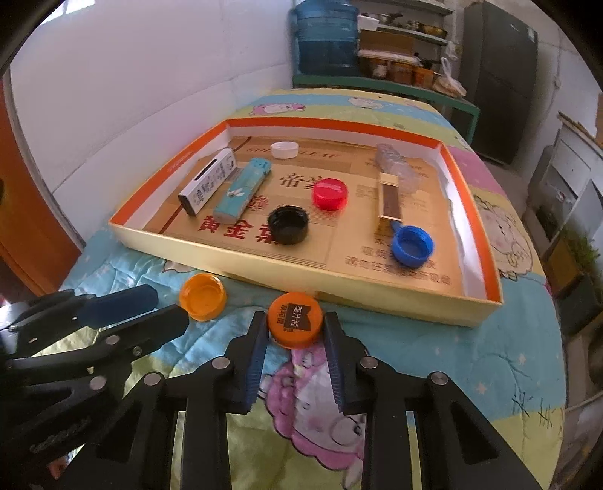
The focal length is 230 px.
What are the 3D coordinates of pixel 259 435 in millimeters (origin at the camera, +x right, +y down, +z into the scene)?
(-19, 91, 93)

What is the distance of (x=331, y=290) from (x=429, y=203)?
0.463 feet

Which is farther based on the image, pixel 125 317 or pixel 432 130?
pixel 432 130

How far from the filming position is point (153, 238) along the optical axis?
0.466 feet

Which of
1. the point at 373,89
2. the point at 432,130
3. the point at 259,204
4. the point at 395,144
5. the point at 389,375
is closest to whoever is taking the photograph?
the point at 389,375

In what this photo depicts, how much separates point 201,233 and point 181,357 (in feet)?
0.34

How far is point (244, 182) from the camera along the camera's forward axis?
19.7 centimetres

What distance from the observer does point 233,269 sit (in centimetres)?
14.0

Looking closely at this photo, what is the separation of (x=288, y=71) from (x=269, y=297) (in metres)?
0.93

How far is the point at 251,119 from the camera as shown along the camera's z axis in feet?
0.92

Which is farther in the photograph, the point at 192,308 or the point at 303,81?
the point at 303,81

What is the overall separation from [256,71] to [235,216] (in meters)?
0.58

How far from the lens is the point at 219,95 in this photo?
38.7cm

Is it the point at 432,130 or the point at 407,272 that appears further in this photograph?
the point at 432,130

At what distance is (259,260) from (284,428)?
0.09m

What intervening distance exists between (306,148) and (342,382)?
0.26 m

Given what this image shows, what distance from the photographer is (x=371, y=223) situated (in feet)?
0.58

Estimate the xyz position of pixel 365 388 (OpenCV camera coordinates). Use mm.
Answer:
(24, 46, 70)

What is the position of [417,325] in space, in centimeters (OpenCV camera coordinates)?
(7.3, 4.1, 12.4)

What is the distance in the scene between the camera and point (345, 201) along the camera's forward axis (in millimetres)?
185

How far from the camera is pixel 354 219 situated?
180mm

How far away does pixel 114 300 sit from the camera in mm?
109

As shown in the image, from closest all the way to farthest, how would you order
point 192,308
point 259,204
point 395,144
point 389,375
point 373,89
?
point 389,375 → point 192,308 → point 259,204 → point 395,144 → point 373,89
